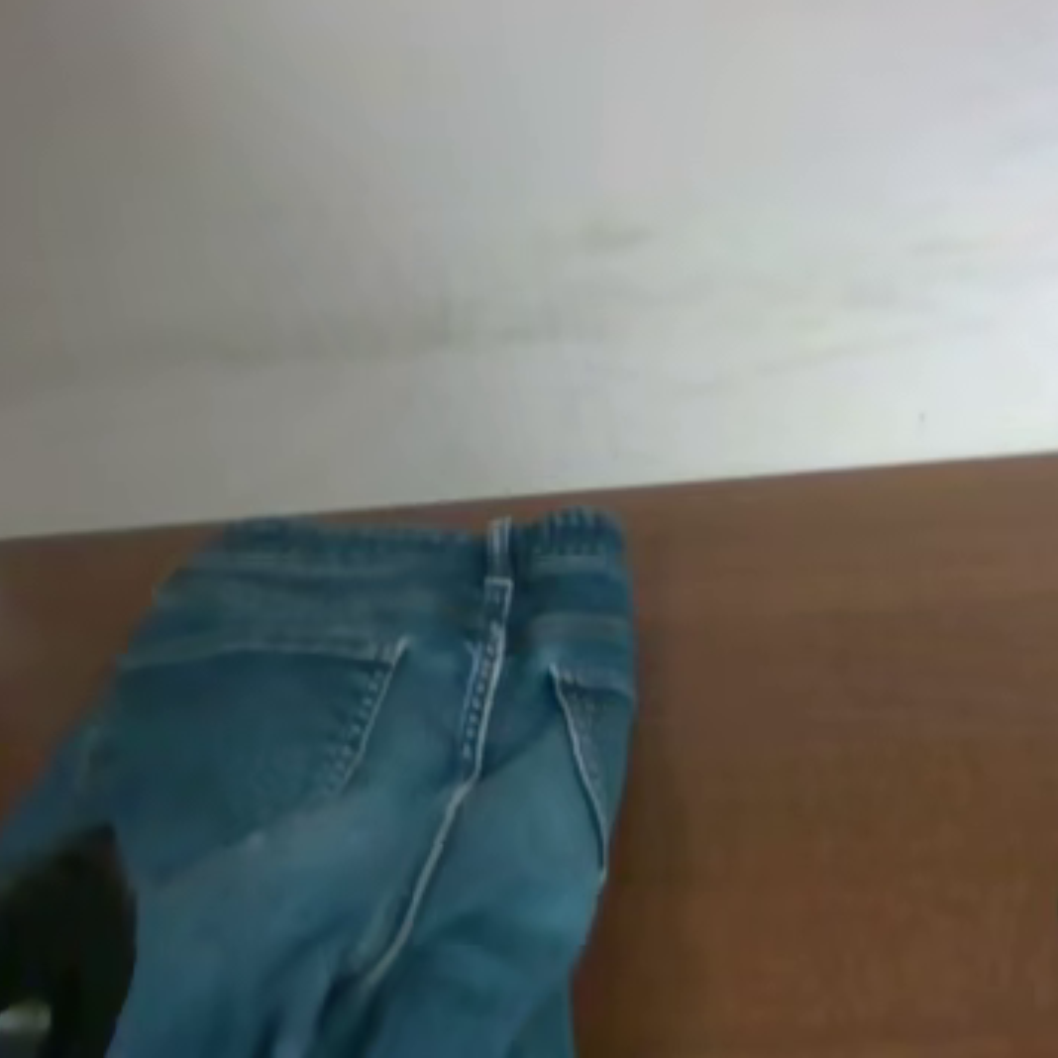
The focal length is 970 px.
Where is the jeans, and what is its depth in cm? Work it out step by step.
Pixel: (367, 765)
Edges: (40, 783), (622, 783)
Size in the image = 622 − 40 = 582 px
Physical size ≈ 24.7 cm
Distance = focal length × physical size / size in the image = 970 × 24.7 / 582 = 41.2 cm
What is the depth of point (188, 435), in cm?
65.7
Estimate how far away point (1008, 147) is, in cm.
53.7
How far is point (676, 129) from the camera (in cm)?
54.0
